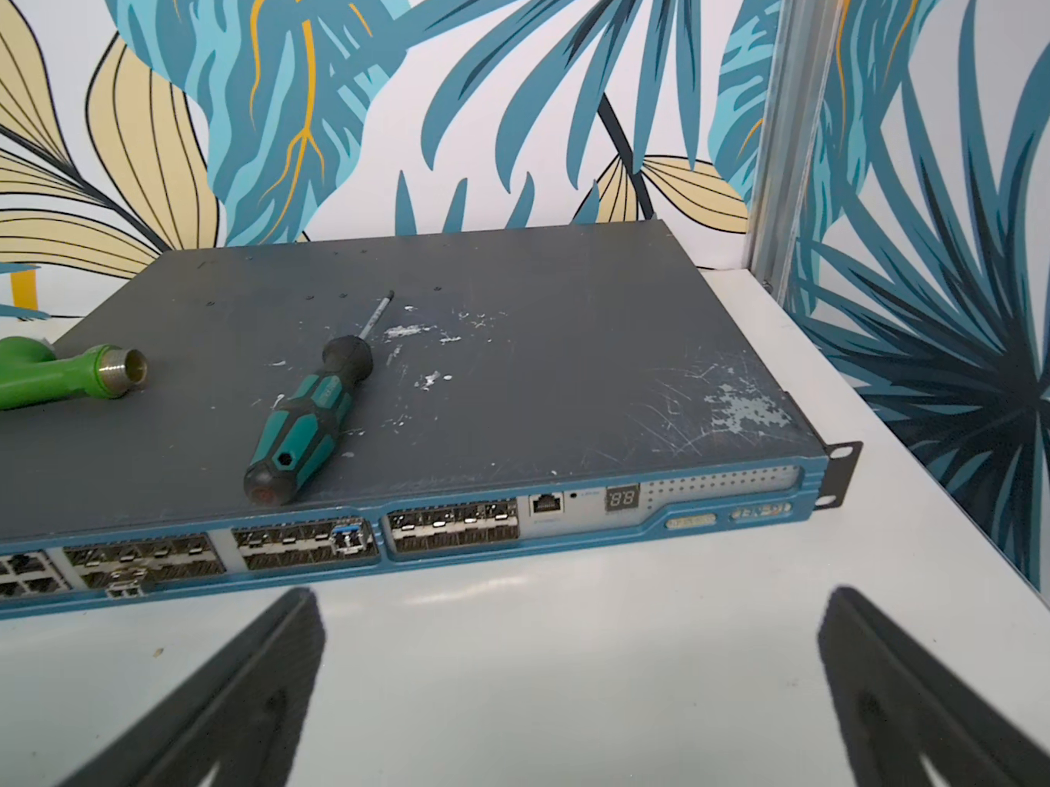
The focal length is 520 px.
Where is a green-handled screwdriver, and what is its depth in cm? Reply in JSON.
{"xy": [296, 445], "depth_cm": 22.1}
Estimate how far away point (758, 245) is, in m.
0.507
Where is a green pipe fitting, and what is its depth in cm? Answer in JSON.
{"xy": [19, 375], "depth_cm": 27.4}
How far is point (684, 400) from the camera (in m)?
0.279
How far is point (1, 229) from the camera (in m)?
0.433
